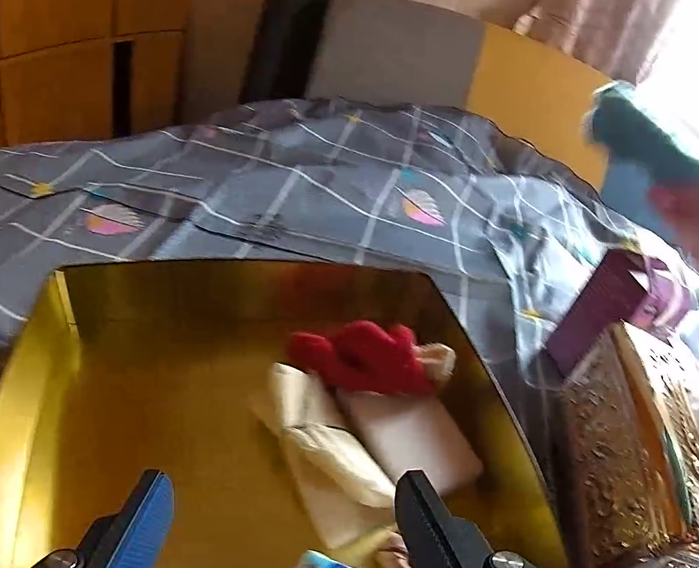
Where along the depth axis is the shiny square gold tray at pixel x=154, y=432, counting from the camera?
21.8 cm or so.

